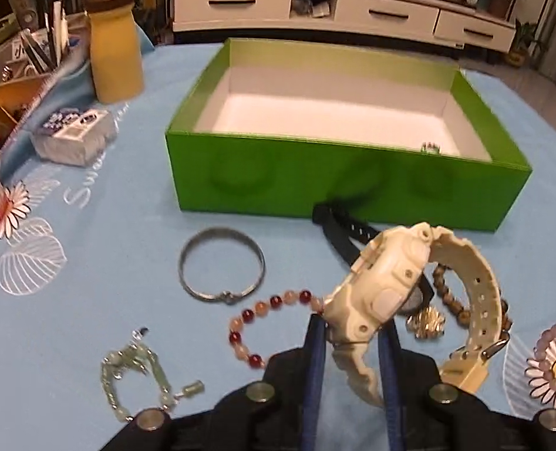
**Which is closer to where the photo was taken from, the spot at 123,265 or the spot at 463,20?
(1) the spot at 123,265
(2) the spot at 463,20**
1

**Estimate how far from the lens the spot at 214,330 is.
(1) 21.7 cm
(2) 10.7 cm
(3) 5.2 cm**
1

**From this vantage point, how far off is the spot at 305,232?
(1) 27.5 cm
(2) 14.2 cm**
1

**For my depth test, please say which of the spot at 214,189 and the spot at 363,37 is the farther object.
(1) the spot at 363,37
(2) the spot at 214,189**
1

**the depth at the spot at 137,397?
(1) 9.1 cm
(2) 18.4 cm
(3) 37.3 cm**
2

**Distance between the spot at 137,397 and the spot at 305,232 please
(1) 4.1 cm
(2) 16.9 cm
(3) 6.6 cm
(4) 10.6 cm**
2

**Checking: how far is the spot at 214,189 from the spot at 363,37?
(1) 111.4 cm
(2) 193.4 cm**
2

